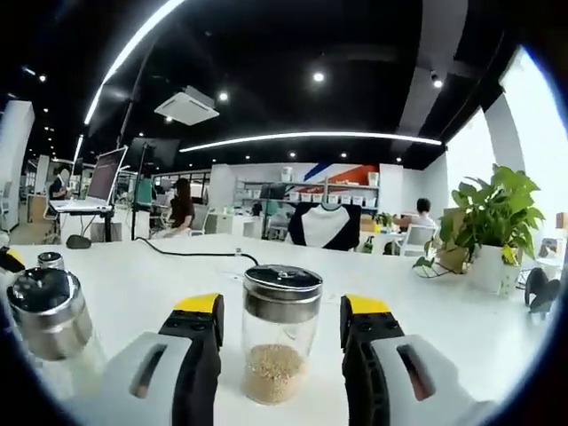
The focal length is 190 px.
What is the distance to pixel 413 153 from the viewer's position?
3.840 metres

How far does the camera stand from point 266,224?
13.126 feet

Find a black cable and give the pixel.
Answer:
(191, 253)

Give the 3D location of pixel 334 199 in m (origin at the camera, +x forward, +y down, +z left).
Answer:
(4.737, -0.357, -1.345)

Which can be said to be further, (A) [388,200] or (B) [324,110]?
(A) [388,200]

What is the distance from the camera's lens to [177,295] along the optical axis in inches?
10.75

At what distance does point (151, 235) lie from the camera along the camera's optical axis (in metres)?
1.783

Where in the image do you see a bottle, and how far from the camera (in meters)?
(280,333), 0.097 meters

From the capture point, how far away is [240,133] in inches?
169.68

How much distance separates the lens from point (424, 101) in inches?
72.38

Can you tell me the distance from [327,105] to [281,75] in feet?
3.460

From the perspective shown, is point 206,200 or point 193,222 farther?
point 206,200

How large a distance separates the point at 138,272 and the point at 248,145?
5.114 metres

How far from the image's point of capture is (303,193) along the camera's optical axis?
5.123 meters

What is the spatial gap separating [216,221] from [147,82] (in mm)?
2898

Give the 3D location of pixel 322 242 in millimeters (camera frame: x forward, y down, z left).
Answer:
(1010, 164, -222)

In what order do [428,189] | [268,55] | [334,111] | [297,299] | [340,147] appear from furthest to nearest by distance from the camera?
[340,147] → [428,189] → [334,111] → [268,55] → [297,299]

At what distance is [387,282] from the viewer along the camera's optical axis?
42.9 centimetres

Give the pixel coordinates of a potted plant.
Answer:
(497, 222)

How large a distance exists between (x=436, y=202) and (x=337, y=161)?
2.890 m
